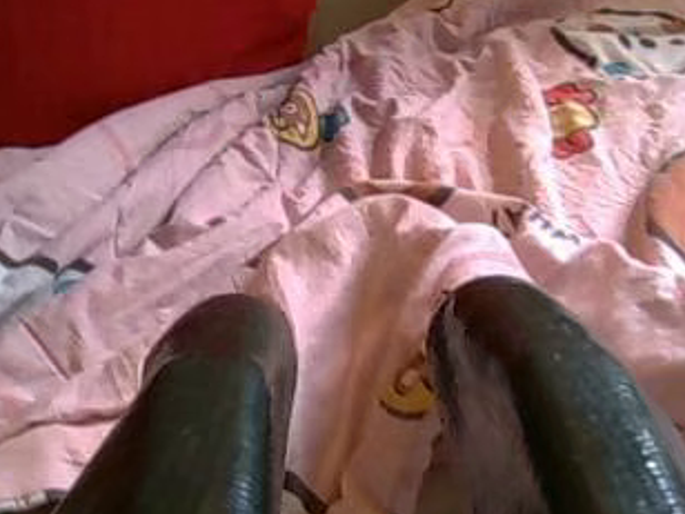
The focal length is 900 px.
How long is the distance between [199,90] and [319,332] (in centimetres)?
39.2

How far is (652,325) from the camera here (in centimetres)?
51.0

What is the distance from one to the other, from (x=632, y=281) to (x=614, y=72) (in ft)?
1.453

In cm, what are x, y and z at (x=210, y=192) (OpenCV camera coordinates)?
(-10.4, -4.9, 70.6)

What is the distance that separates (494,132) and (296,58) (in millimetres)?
250

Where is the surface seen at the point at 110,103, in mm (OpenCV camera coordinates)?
(-196, -127, 763)

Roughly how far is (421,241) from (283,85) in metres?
0.428

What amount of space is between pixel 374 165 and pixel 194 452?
2.326ft

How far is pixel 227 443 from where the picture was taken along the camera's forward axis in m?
0.065

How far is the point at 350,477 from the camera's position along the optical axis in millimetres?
456

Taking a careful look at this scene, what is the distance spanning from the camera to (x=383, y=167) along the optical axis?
0.760m

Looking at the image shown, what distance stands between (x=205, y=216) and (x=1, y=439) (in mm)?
267

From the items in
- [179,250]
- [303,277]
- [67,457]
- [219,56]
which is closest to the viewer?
[67,457]

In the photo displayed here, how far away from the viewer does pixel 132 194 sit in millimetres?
678

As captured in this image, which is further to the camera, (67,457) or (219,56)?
(219,56)

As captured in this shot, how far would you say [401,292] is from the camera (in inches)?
19.62

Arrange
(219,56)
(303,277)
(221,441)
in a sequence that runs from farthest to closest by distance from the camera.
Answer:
(219,56), (303,277), (221,441)

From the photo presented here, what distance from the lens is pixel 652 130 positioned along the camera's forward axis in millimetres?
821

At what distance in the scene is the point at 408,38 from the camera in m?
0.947

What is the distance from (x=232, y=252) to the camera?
63.3 centimetres

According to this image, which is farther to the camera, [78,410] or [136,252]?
[136,252]

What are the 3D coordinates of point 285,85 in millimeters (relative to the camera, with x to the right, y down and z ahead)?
(-55, -161, 871)

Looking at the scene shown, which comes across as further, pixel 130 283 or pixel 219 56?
pixel 219 56
